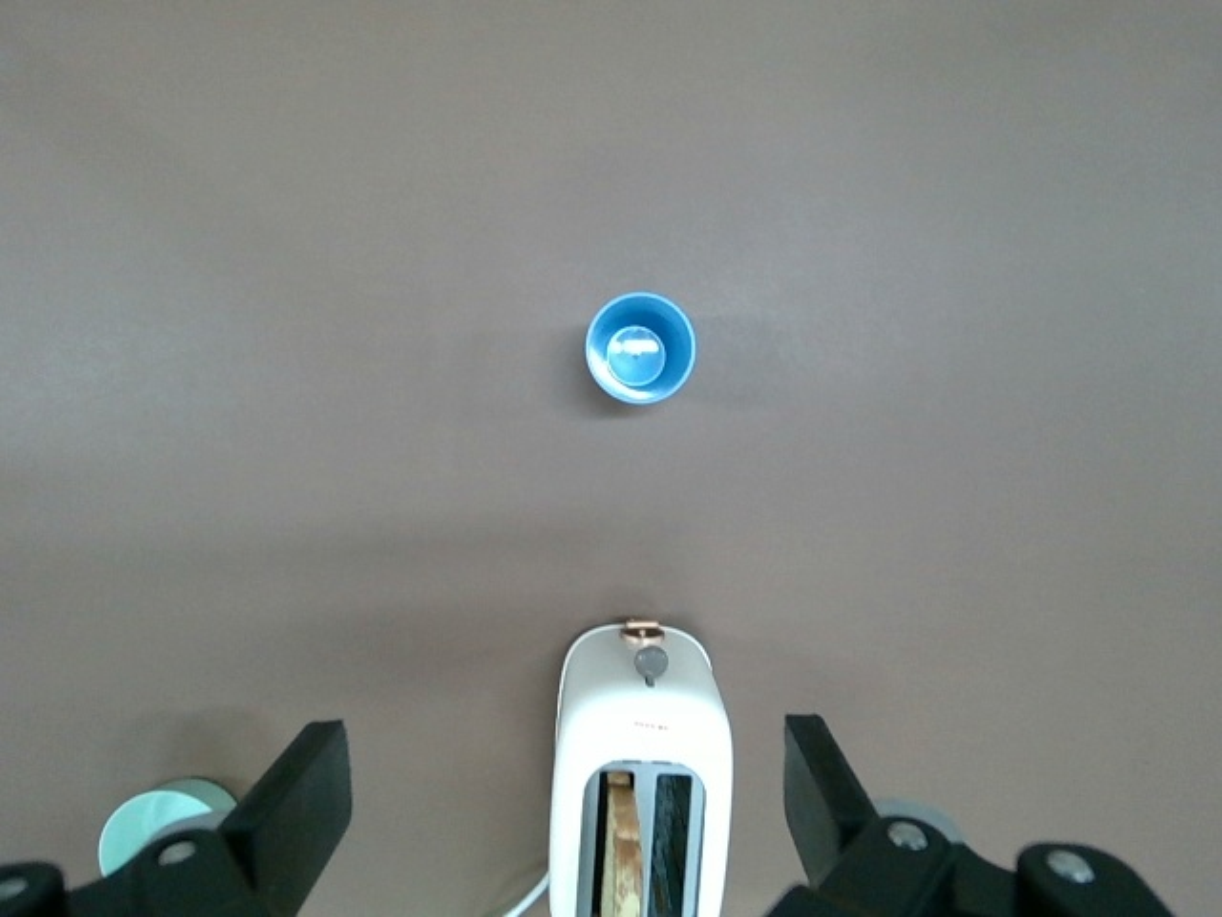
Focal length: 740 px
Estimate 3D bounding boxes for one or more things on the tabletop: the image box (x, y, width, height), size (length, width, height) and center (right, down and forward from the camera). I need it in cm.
blue cup: [586, 292, 111, 113]; [8.8, 8.7, 5.0]; [2.5, -9.2, 63.0] cm

